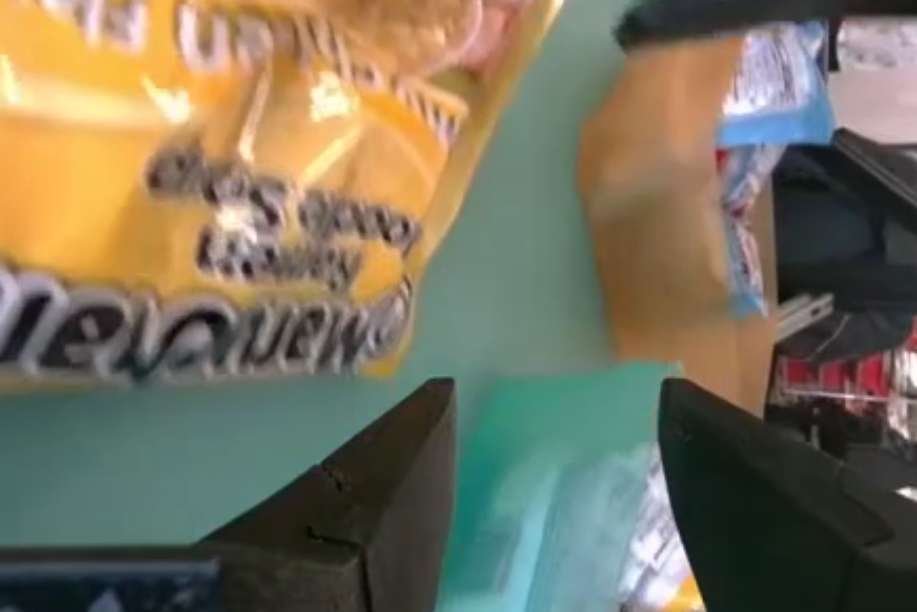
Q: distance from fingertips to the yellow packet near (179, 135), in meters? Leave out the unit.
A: 0.068
